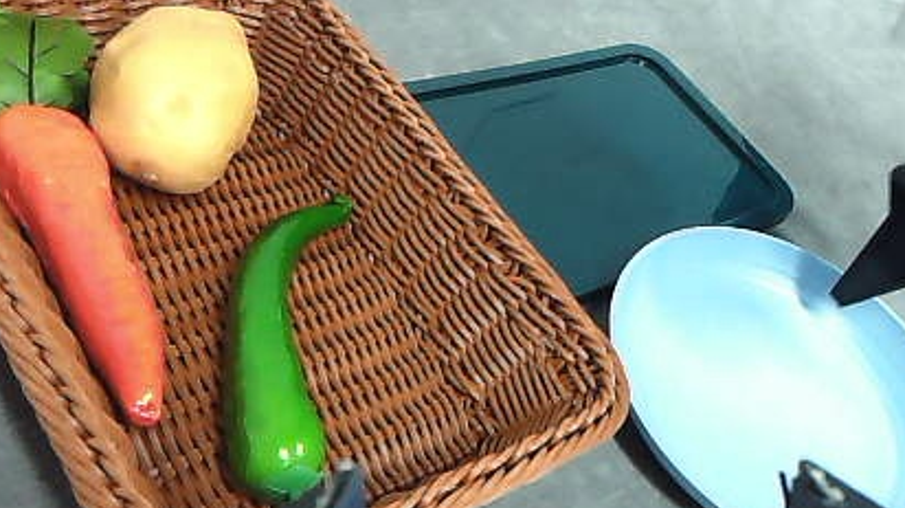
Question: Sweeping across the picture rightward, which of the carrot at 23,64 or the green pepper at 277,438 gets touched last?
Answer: the green pepper

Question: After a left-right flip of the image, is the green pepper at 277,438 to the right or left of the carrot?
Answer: left

